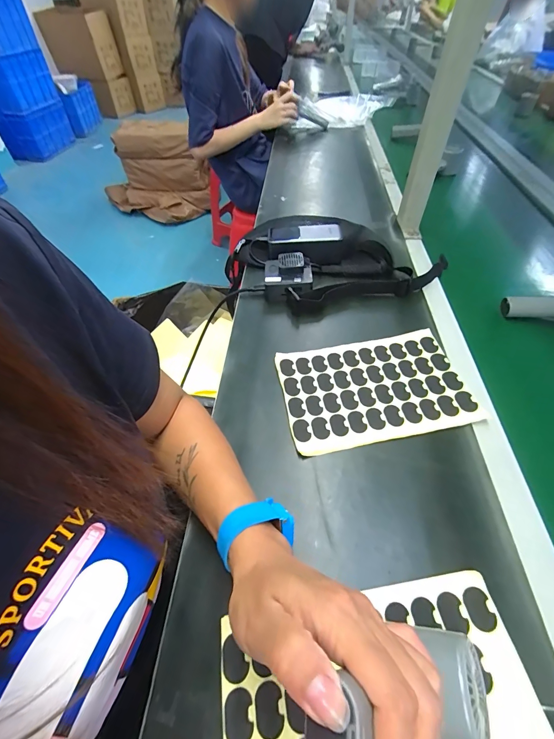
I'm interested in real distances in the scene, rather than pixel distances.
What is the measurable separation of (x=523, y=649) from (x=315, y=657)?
224 millimetres

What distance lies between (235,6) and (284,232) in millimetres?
932

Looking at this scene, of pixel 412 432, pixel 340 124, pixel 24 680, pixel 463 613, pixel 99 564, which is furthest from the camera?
pixel 340 124

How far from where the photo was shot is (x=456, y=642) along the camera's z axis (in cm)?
20.1

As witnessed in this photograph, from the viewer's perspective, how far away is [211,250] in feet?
7.17

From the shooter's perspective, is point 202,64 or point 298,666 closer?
point 298,666

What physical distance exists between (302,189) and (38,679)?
981mm

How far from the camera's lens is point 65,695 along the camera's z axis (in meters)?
0.16

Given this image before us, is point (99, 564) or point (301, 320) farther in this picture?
point (301, 320)

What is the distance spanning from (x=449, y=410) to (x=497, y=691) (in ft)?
0.79

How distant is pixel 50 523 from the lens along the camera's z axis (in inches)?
6.73

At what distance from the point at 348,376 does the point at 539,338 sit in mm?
334

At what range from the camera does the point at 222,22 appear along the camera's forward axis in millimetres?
1003

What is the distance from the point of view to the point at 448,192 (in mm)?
902

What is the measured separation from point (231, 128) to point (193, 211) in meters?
1.39

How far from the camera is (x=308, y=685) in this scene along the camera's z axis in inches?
4.96

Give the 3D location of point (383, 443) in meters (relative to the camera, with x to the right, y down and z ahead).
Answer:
(0.121, 0.084, 0.362)

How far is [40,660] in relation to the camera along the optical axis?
0.16m

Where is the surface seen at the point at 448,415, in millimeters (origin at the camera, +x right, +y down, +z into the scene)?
(201, 54, 372)

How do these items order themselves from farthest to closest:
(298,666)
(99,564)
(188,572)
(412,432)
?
(412,432) > (188,572) > (99,564) > (298,666)

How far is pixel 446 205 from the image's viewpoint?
3.031ft

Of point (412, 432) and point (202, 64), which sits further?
point (202, 64)

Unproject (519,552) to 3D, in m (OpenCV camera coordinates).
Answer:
(0.214, 0.162, 0.277)
